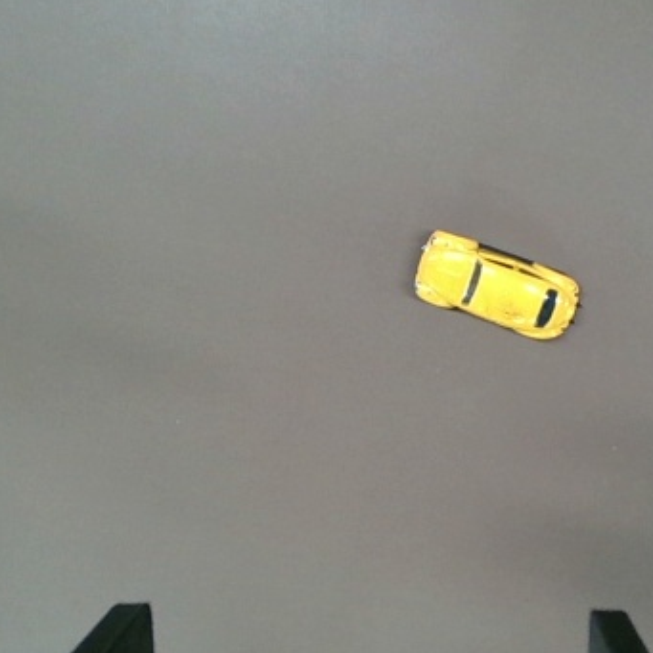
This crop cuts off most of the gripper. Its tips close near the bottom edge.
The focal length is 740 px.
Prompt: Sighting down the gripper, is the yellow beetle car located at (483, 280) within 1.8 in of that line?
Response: No.

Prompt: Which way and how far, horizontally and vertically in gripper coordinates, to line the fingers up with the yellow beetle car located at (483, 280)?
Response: It's 5.0 cm right and 7.1 cm up in the gripper's frame.

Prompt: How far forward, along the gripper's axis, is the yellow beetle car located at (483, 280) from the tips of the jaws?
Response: Something like 31.4 cm.

